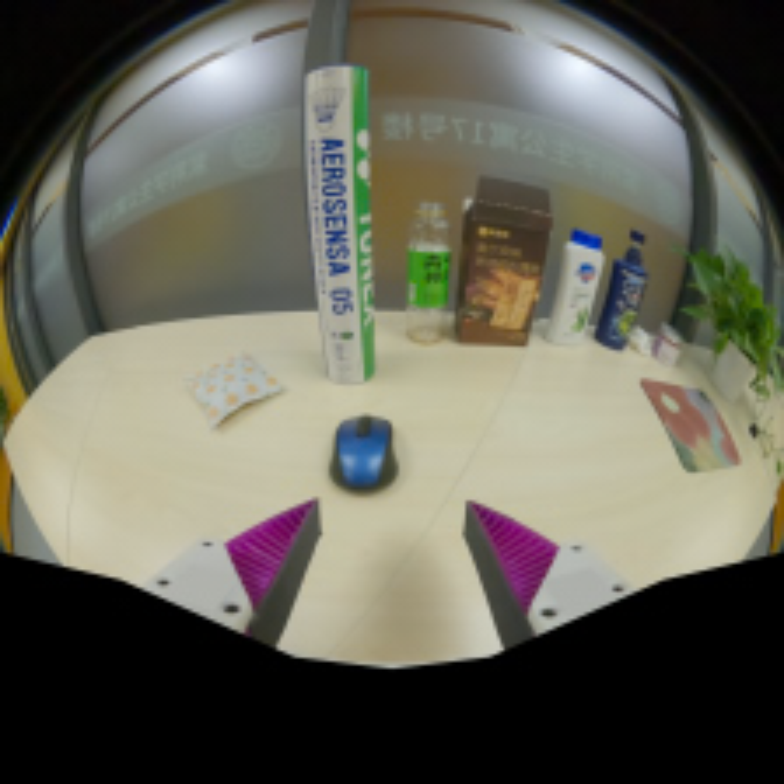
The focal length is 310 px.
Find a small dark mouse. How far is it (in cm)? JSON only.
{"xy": [362, 460], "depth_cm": 25.7}
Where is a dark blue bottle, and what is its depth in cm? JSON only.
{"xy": [628, 285], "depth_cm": 38.8}
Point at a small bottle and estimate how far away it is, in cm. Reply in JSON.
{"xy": [428, 253], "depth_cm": 37.7}
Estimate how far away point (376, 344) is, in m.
0.465
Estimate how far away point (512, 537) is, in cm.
11.5
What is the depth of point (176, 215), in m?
0.506
